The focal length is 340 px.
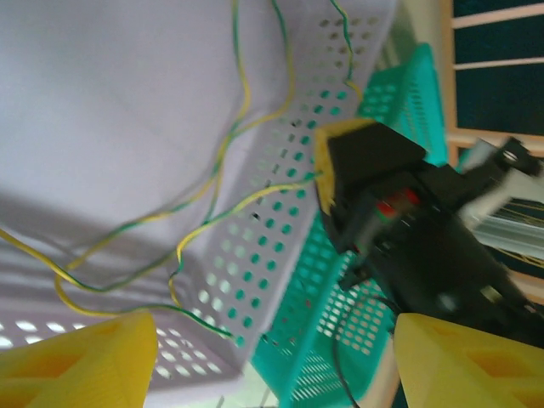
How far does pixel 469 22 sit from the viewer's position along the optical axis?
1.022 feet

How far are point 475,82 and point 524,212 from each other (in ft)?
1.01

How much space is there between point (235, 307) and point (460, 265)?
0.16 meters

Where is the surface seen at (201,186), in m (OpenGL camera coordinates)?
(-0.054, 0.015, -0.264)

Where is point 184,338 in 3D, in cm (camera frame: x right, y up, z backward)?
(-6.2, -9.5, -24.0)

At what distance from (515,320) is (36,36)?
0.25 meters

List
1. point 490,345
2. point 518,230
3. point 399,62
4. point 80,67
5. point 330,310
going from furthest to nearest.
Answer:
1. point 518,230
2. point 330,310
3. point 399,62
4. point 80,67
5. point 490,345

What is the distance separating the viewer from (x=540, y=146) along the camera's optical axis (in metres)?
0.41

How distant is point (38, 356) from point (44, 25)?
162 millimetres

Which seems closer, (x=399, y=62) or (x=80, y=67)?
(x=80, y=67)

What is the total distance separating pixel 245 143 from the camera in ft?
0.95

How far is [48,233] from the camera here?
0.609 ft

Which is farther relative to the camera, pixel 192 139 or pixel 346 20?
pixel 346 20

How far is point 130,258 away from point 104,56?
0.13 metres

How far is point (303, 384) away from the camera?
328 millimetres

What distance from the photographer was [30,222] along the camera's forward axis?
0.18 meters

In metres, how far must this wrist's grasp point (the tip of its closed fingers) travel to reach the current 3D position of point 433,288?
0.09

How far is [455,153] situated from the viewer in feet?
1.63

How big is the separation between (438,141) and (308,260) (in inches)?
10.67

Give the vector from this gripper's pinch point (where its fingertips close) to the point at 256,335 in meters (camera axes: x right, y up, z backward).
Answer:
(-0.011, -0.057, -0.143)

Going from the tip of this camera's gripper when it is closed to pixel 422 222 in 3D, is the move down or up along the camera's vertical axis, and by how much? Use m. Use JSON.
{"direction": "up", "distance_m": 0.026}

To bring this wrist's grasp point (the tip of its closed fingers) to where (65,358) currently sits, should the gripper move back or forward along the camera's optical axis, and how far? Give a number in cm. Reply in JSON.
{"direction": "back", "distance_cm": 2.1}

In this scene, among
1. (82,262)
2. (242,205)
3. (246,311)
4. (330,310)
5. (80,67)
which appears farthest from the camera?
(330,310)

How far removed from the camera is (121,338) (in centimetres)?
7.6

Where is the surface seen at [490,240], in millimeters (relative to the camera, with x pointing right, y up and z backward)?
(410, -65, -620)

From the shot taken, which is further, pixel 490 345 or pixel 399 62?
pixel 399 62

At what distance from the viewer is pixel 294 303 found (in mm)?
271
